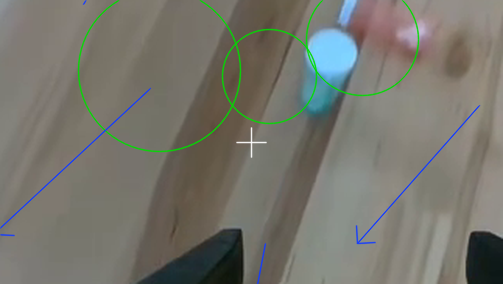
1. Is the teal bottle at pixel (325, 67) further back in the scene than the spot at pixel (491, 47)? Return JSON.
{"estimate": false}
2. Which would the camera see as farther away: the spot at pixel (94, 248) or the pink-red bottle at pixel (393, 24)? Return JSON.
{"estimate": "pink-red bottle at pixel (393, 24)"}
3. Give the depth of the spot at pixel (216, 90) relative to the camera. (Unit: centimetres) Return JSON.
{"estimate_cm": 32.3}
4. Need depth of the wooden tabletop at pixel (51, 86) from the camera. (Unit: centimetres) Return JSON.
{"estimate_cm": 32.3}
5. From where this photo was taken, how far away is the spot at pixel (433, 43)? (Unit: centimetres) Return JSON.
{"estimate_cm": 33.3}
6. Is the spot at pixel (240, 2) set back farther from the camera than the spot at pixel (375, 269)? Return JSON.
{"estimate": true}
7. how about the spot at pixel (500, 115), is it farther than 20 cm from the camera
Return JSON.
{"estimate": true}
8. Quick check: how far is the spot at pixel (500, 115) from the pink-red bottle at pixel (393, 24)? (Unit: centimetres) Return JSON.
{"estimate_cm": 9.5}
